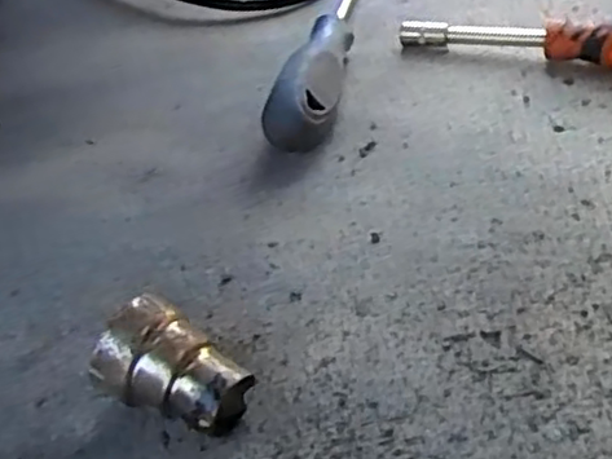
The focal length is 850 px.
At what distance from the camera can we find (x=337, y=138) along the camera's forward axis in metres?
0.39

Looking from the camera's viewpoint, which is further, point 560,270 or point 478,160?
point 478,160

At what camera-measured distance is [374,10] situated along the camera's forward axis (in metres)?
0.48

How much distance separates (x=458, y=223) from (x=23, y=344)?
17.3cm

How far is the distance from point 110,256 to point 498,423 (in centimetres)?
16.9

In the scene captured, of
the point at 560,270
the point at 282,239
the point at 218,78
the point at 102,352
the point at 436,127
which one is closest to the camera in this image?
the point at 102,352

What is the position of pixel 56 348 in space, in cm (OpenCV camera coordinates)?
(-9.1, 4.4, 31.4)

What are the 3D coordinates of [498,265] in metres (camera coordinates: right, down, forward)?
(0.073, 0.014, 0.318)

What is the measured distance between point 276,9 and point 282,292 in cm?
22.6

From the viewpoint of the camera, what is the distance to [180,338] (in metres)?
0.27

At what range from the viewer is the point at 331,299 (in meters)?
0.32

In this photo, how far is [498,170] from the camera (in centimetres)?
36.1

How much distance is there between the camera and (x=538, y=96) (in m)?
0.40

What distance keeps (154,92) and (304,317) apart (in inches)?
7.28

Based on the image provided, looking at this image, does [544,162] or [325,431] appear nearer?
[325,431]

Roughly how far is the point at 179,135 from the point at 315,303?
134 millimetres

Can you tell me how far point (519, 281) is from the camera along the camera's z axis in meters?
0.31

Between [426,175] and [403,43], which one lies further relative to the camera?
[403,43]

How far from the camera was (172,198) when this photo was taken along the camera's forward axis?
0.38 m

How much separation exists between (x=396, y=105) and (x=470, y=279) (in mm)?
122

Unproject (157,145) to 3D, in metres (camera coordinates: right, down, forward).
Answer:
(-0.070, -0.040, 0.403)

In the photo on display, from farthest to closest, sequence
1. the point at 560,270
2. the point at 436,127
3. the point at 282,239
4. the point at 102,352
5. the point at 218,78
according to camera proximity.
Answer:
the point at 218,78 → the point at 436,127 → the point at 282,239 → the point at 560,270 → the point at 102,352

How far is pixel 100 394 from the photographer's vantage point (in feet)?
0.97
